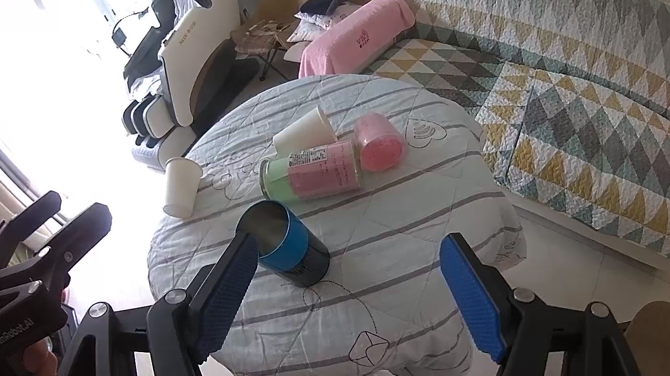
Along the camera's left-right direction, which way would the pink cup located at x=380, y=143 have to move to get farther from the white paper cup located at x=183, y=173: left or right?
right

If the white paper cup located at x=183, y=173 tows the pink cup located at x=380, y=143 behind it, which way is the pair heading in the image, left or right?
left

